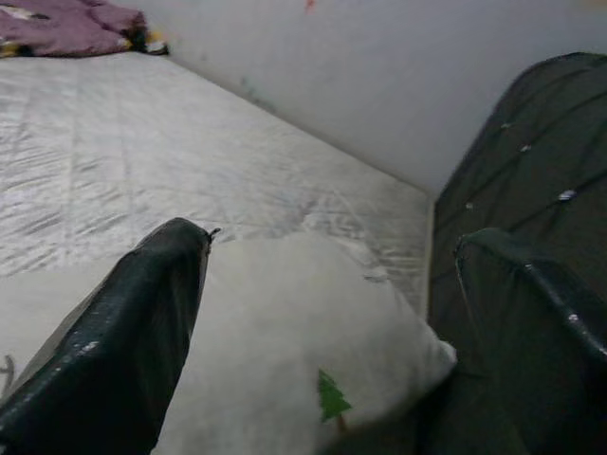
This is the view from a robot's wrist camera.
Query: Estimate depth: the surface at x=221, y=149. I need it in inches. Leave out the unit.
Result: 42.0
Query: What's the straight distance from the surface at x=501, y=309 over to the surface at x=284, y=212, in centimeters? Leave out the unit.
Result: 84.5
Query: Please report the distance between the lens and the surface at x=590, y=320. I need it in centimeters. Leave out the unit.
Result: 6.2
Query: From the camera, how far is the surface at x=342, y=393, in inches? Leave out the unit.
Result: 15.2
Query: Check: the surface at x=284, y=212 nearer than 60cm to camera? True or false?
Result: False
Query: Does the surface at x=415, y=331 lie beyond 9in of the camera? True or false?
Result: True
